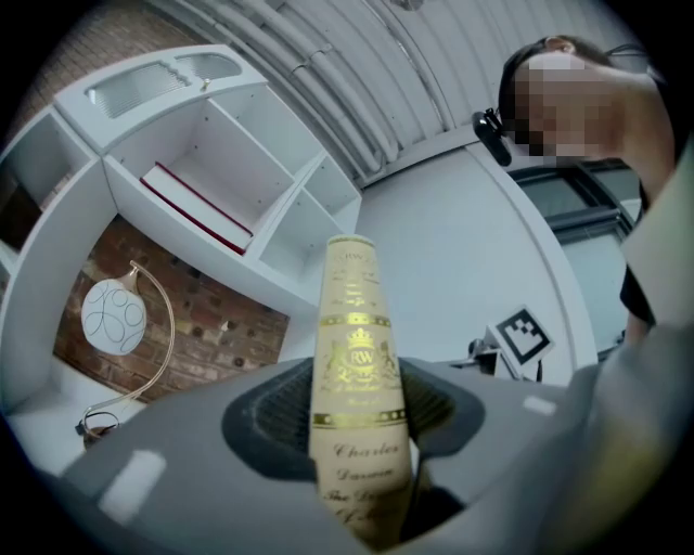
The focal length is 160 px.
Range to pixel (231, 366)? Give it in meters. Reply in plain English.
Pixel (231, 366) lies at roughly 0.464 metres from the camera.
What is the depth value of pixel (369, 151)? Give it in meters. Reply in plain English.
In camera coordinates, pixel (369, 151) has a depth of 1.108 metres.
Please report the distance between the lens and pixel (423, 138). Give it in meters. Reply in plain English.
Pixel (423, 138) sits 1.225 metres from the camera.
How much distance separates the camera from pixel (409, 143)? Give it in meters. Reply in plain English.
Relative to the camera, pixel (409, 143) sits at a depth of 1.294 metres.
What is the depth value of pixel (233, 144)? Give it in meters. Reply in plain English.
From where the picture was taken, pixel (233, 144) is about 0.357 metres away.
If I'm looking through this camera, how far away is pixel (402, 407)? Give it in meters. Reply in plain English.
Measured from the camera, pixel (402, 407) is 0.087 metres away.
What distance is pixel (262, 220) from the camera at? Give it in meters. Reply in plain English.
The z-distance from the camera to pixel (262, 220) is 0.433 metres.
